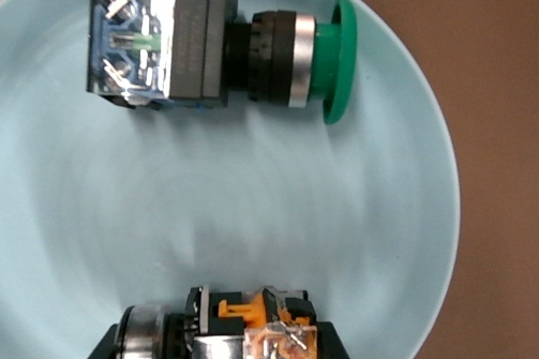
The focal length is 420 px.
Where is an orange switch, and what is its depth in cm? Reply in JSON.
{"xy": [244, 311], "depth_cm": 13.6}
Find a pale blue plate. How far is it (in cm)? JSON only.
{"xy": [32, 243], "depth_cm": 15.6}
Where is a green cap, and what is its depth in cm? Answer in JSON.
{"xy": [341, 60], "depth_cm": 12.0}
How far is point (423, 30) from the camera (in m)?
0.150
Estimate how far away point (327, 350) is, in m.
0.131
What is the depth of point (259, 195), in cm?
15.6
